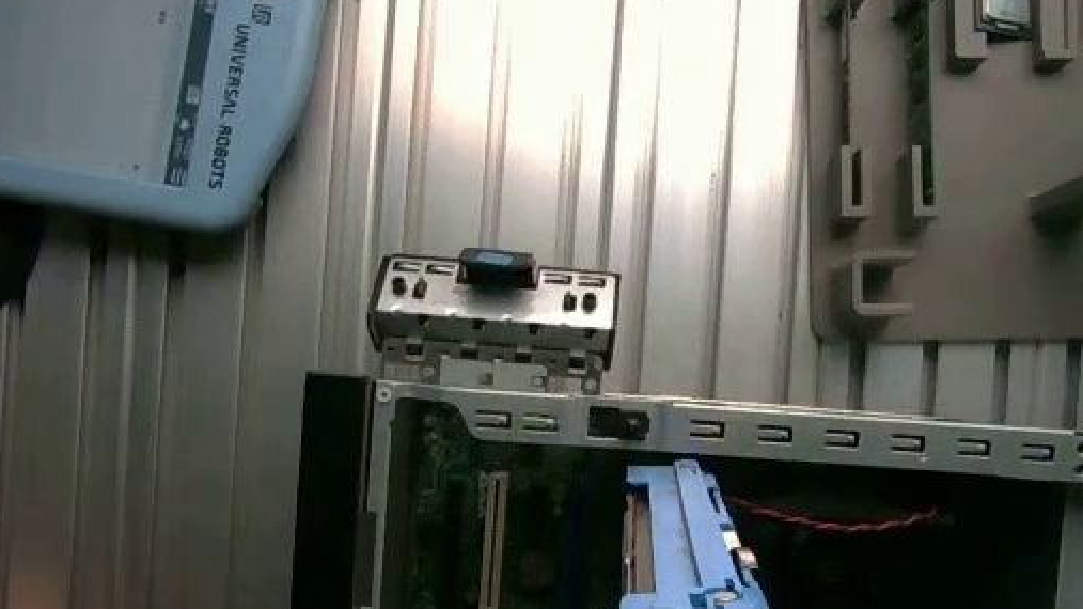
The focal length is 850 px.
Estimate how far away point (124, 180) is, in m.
0.399
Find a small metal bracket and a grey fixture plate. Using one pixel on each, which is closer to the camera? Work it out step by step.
Small metal bracket: at (494, 302), depth ≈ 31.0 cm
Grey fixture plate: at (1002, 103), depth ≈ 44.2 cm
Compare the depths: 31.0 < 44.2
Closer: small metal bracket
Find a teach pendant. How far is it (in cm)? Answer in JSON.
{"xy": [129, 39], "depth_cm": 40.1}
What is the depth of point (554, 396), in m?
0.270
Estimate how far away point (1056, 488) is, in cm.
30.0
